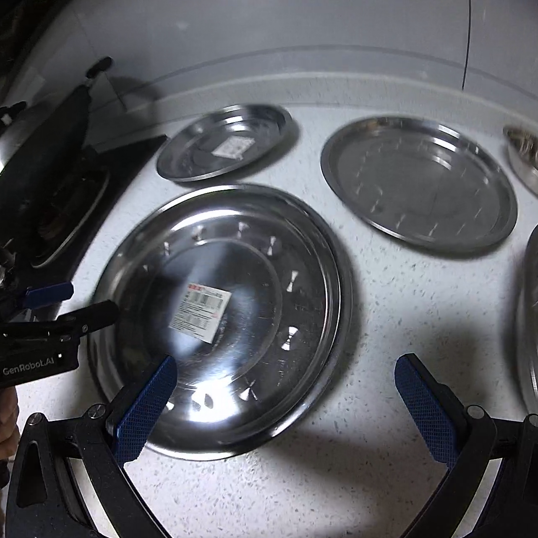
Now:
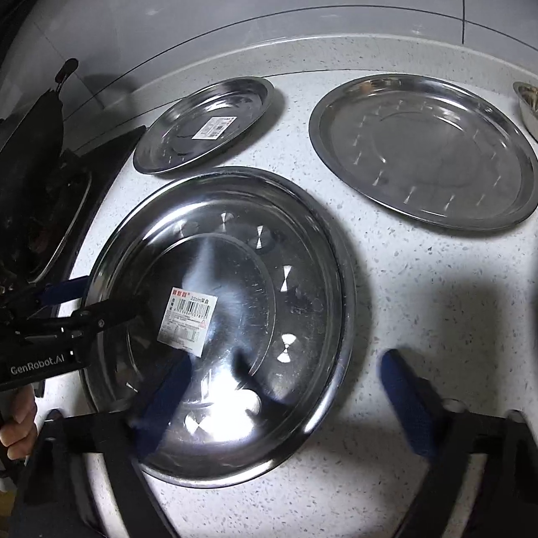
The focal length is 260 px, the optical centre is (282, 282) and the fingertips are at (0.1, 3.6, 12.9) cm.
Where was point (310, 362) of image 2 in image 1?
[309, 350]
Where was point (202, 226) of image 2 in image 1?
[219, 232]
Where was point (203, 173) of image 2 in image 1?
[223, 186]
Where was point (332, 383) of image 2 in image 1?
[326, 369]
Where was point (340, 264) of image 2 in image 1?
[340, 271]
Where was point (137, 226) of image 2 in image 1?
[156, 226]
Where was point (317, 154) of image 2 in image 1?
[325, 181]
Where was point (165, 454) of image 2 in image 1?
[166, 430]
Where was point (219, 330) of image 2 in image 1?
[230, 321]
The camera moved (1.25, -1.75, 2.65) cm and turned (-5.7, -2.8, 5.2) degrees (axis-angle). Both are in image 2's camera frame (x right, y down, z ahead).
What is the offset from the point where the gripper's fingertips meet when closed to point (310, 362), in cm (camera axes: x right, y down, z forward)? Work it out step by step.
Same point in image 1: (309, 350)
Lens distortion: small
With the camera's turn undone = (309, 350) rotated by (5.7, 2.8, -5.2) degrees = (326, 320)
Parallax in y = 320 - 362 = -42 px
Pixels from centre = 320 - 282 = 38 px
Depth = (focal length * move down - pixels from centre * move ahead) / parallax = (260 * (-1.75) - 38 * 2.65) / (-42) = (-455 - 100.7) / (-42) = -555.7 / (-42) = 13.2 cm
Right of the camera = (x - centre x) * depth / focal length = (310 - 282) * 13.2 / 260 = 1.4 cm
Down from the camera = (y - centre y) * depth / focal length = (362 - 282) * 13.2 / 260 = 4.1 cm
Offset = (right, down, depth) - fingertips = (1.4, 4.1, 13.2) - (0.1, 3.6, 12.9) = (1.3, 0.5, 0.3) cm
Between the fingers? yes
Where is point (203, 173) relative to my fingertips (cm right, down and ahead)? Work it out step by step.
Same point in image 1: (223, 186)
Lens distortion: too large to triangulate
Depth by eye ≈ 17.9 cm
Right of the camera ≈ -6.1 cm
Down from the camera ≈ -8.4 cm
Offset = (right, down, depth) - fingertips = (-6.1, -8.4, 17.9) - (0.1, 3.6, 12.9) = (-6.2, -12.0, 5.0) cm
Between the fingers? no
